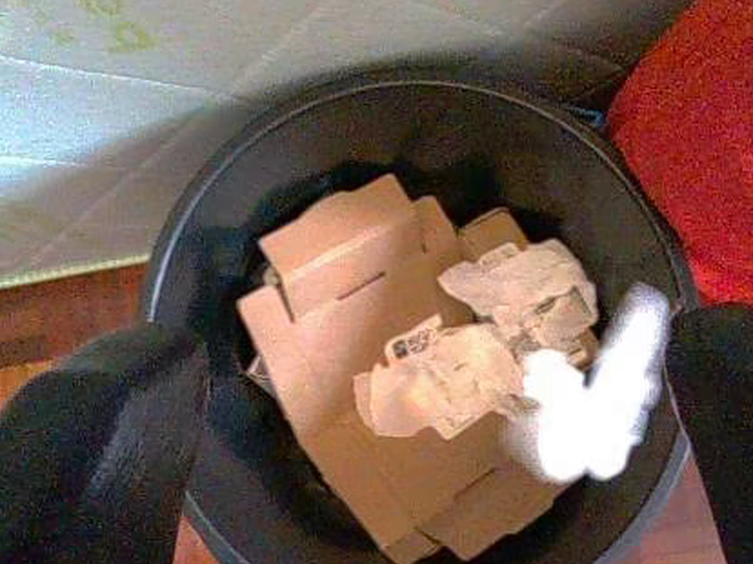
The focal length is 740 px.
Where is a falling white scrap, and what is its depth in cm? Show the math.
Pixel: (599, 406)
Edge pixels: (524, 364), (660, 400)
Size in pixels = √((660 − 524)² + (400 − 364)²) = 141 px
Actual size ≈ 7.8 cm
Distance from the camera = focal length × actual size / size in pixels = 740 × 7.8 / 141 = 40.9 cm
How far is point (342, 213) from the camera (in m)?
0.464
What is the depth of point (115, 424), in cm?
6.9
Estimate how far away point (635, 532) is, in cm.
37.1
